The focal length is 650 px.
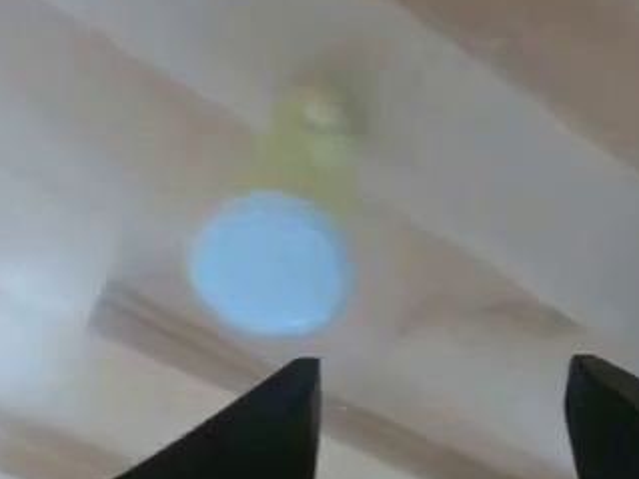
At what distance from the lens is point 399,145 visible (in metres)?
0.162

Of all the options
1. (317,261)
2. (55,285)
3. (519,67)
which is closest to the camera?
(317,261)

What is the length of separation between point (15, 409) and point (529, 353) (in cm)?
17.5

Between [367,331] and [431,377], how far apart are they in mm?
28

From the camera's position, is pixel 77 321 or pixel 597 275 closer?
pixel 597 275

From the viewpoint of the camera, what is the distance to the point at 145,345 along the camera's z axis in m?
0.207

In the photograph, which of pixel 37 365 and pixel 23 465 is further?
pixel 23 465

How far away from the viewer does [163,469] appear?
6.7 cm

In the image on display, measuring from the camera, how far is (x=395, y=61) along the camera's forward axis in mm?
151

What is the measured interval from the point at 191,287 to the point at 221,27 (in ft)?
0.250

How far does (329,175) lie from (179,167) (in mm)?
39

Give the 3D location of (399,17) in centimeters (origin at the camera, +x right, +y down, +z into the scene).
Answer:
(1.8, -4.9, 14.5)

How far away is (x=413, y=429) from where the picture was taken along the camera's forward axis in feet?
0.717

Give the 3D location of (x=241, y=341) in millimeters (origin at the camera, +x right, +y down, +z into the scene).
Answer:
(-24, 32, 203)

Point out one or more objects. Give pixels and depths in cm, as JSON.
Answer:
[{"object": "upright yellow white-capped bottle", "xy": [271, 255], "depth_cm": 10.8}]

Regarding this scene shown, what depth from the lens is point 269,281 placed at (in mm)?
111

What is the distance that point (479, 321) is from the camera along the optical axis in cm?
19.1

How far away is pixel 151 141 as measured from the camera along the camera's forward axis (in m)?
0.169
